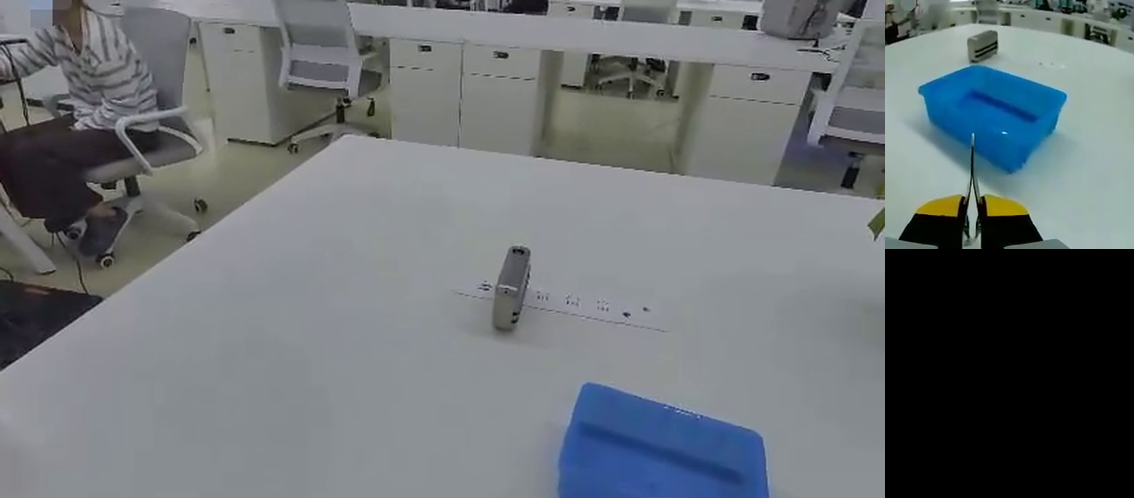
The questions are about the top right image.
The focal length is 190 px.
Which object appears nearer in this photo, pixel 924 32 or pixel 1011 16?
pixel 924 32

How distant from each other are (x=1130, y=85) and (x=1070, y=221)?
0.420 metres

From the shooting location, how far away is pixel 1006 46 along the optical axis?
0.608m

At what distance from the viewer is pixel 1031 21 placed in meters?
2.396

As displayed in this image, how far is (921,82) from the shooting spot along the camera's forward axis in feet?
1.187

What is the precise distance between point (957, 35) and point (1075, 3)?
4.988 meters

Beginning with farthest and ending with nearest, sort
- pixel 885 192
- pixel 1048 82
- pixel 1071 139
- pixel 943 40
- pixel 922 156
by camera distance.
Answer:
pixel 943 40, pixel 1048 82, pixel 1071 139, pixel 922 156, pixel 885 192

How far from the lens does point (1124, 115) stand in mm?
308

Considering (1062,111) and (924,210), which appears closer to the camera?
(924,210)

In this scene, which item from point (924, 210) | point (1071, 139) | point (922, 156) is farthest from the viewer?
point (1071, 139)

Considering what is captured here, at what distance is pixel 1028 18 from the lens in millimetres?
2395

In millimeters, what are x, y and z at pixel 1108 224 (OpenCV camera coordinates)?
(104, 100, 152)

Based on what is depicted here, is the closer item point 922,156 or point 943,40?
point 922,156

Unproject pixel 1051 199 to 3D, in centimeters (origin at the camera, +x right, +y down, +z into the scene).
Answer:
(4.5, 7.5, 17.8)

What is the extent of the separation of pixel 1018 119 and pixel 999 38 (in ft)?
1.808

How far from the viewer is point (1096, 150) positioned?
23.7cm

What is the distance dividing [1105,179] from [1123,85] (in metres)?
0.321

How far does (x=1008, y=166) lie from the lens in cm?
19.6

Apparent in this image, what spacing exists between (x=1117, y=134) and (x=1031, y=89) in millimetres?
157

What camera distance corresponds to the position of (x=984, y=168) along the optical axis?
203 millimetres

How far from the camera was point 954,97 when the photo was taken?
0.290m

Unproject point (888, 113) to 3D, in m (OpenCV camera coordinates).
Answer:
(-0.197, -0.014, 0.266)

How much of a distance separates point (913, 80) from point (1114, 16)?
207.63 inches
